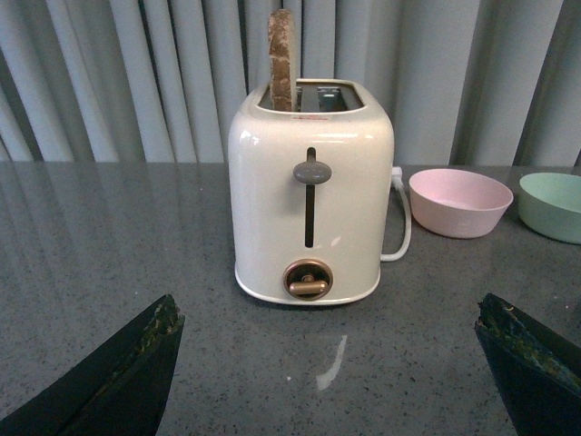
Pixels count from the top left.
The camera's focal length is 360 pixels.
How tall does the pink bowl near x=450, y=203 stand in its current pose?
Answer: It's 4.6 centimeters tall.
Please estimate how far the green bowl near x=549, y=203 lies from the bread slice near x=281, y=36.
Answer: They're about 33.6 centimeters apart.
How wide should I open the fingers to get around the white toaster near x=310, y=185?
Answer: Maybe 11.8 centimeters.
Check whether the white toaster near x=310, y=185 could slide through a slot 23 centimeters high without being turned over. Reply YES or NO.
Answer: YES
